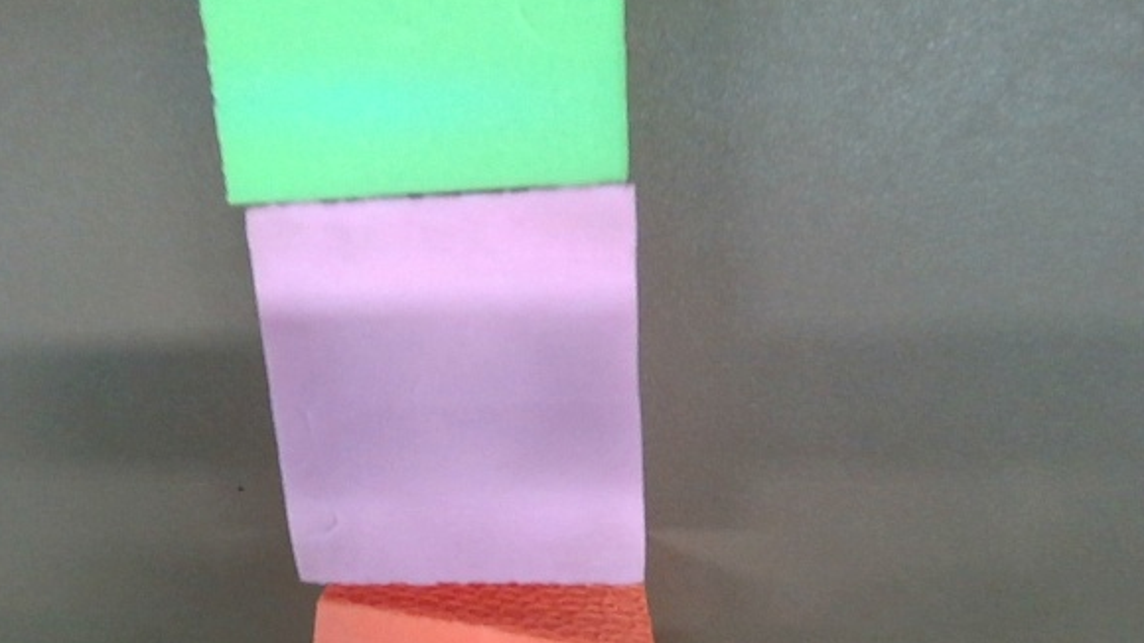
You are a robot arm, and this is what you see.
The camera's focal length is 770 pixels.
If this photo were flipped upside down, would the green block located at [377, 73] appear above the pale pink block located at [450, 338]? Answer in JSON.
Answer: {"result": "no"}
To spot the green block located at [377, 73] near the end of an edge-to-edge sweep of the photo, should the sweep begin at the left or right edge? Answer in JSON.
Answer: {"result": "right"}
